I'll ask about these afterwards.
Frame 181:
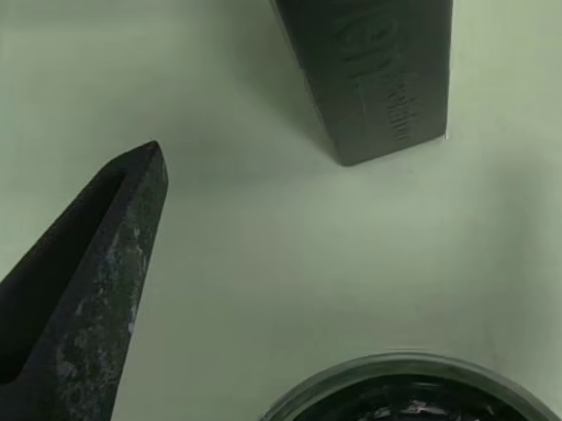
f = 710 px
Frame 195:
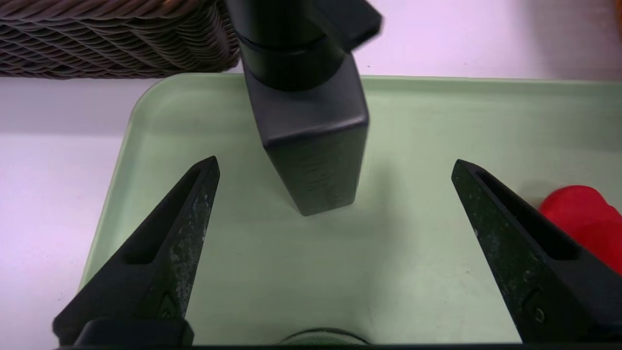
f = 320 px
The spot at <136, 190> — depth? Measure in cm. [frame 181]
About 10.9 centimeters.

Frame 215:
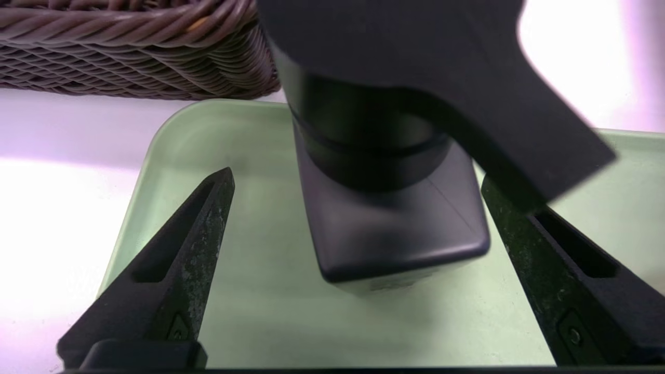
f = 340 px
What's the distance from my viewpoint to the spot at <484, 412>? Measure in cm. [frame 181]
About 14.6 centimeters.

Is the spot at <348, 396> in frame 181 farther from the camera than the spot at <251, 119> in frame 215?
No.

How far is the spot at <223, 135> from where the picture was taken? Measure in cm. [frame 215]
About 19.6 centimeters.

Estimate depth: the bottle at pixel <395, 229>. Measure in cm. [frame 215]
About 6.4 centimeters.

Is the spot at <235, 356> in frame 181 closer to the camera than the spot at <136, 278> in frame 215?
No.

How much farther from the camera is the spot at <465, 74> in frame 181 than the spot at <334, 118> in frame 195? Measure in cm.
11.6 centimeters.

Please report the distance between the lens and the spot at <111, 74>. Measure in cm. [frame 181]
About 23.2 centimeters.

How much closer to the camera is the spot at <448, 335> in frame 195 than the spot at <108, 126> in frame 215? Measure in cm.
4.8 centimeters.

